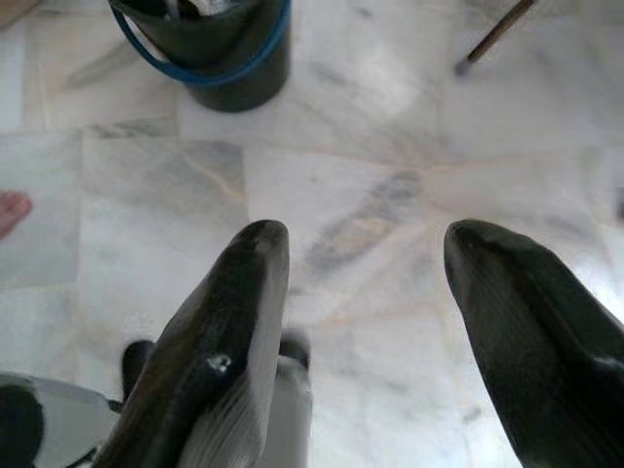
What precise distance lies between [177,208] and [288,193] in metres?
0.206

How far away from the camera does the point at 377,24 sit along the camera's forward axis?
2.723ft

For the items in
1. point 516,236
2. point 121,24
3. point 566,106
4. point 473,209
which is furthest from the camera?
point 566,106

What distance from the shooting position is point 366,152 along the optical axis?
0.748 metres

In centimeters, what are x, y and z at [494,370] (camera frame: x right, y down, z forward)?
(3.7, 2.8, 7.7)

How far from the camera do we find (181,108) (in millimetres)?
791

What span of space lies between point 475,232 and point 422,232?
64.8cm

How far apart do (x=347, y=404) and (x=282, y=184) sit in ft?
1.300

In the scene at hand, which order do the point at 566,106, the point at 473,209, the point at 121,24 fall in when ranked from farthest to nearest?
1. the point at 566,106
2. the point at 473,209
3. the point at 121,24

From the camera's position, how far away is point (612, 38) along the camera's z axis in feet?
2.897

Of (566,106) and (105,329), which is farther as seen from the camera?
(566,106)

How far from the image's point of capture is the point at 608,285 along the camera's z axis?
2.233 ft

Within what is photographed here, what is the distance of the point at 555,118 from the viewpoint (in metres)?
0.821

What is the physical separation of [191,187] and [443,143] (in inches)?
19.13

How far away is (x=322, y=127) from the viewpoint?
764 mm

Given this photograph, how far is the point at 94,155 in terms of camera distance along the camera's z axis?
30.48 inches

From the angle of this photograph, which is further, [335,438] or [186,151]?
[186,151]

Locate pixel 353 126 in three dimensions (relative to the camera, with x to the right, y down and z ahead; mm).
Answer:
(90, -195, 763)

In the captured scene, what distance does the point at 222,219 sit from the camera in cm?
72.8

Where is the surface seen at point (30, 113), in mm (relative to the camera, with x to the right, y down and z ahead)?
(-564, -233, 814)

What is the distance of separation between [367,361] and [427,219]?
0.889 feet

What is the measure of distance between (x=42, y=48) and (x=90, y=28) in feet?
0.356

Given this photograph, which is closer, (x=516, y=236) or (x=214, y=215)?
(x=516, y=236)
